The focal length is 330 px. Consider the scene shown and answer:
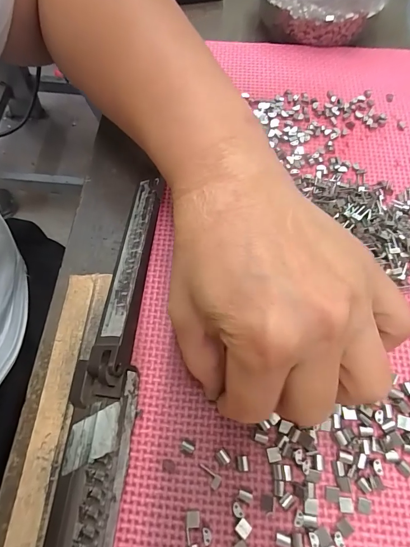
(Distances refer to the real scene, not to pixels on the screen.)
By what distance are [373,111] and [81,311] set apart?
0.855ft

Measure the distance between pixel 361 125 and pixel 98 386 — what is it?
256mm

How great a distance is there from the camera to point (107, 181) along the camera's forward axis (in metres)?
0.246

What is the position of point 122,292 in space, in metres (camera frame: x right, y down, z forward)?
(-0.048, 0.010, 0.191)

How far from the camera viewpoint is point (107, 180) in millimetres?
246

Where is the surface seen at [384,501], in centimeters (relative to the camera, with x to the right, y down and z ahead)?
(8.7, 10.9, 17.3)

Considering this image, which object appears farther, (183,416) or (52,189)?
(52,189)

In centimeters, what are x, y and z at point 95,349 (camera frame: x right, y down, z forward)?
(-6.0, 4.1, 18.1)

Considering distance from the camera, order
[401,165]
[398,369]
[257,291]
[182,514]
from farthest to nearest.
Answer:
[401,165]
[398,369]
[182,514]
[257,291]

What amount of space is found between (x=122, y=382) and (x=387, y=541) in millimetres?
145

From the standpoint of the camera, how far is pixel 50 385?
0.198 metres

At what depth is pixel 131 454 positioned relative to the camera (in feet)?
0.579

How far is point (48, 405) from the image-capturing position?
0.639ft

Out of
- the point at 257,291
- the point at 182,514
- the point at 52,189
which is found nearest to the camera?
the point at 257,291

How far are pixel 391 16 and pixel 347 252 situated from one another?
29.2 cm

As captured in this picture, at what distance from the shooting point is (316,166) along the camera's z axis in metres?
0.233

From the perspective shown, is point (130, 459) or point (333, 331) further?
point (130, 459)

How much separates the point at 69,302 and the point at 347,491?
184mm

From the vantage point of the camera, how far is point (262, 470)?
176 mm

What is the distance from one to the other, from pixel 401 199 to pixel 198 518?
0.222 metres

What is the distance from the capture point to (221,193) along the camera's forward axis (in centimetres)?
13.3

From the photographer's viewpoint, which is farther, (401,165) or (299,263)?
(401,165)

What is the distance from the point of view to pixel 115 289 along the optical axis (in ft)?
0.643
